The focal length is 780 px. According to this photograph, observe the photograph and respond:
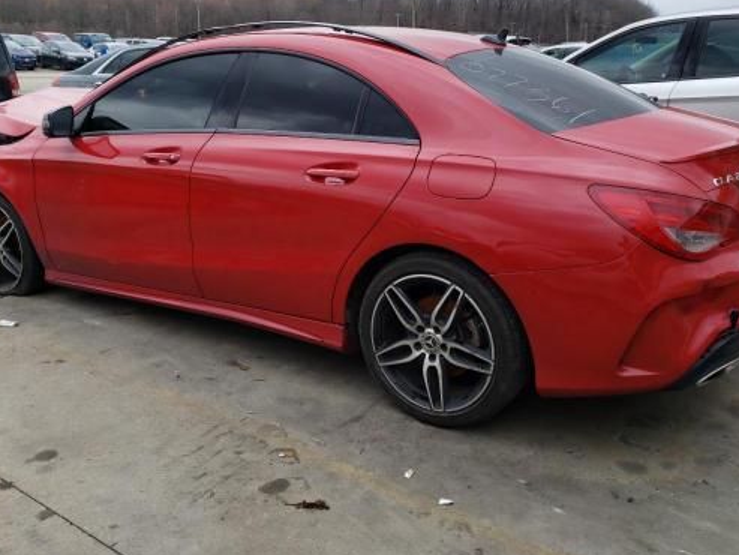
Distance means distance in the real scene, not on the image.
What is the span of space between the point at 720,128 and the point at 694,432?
4.09 feet

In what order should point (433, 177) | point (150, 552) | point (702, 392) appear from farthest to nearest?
point (702, 392)
point (433, 177)
point (150, 552)

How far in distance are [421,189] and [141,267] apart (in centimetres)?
175

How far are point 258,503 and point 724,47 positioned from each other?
4.97 metres

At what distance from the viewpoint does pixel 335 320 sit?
3.31 meters

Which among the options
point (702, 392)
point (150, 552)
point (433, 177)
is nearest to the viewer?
point (150, 552)

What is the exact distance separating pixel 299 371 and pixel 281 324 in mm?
296

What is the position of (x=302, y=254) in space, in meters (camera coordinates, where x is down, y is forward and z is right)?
(-0.10, 3.29, -0.28)

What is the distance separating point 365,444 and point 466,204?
3.32 ft

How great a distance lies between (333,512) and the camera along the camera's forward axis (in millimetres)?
2620

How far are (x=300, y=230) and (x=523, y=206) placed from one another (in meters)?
1.01

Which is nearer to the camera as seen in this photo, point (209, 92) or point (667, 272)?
point (667, 272)

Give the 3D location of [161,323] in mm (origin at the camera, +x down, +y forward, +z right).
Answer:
(248, 4310, -1138)

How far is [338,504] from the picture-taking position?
2.66 metres

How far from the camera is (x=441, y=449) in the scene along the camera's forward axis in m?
2.99

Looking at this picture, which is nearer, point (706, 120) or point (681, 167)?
point (681, 167)

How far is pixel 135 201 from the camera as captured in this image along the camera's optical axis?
12.7 ft

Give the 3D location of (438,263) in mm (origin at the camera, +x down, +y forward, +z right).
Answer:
(-53, 2889, 257)

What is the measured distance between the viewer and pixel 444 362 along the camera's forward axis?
3.04 metres

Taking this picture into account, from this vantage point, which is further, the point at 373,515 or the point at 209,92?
the point at 209,92

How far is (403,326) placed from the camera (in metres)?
3.11

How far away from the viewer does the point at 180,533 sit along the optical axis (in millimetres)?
2528

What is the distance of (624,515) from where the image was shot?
257 centimetres
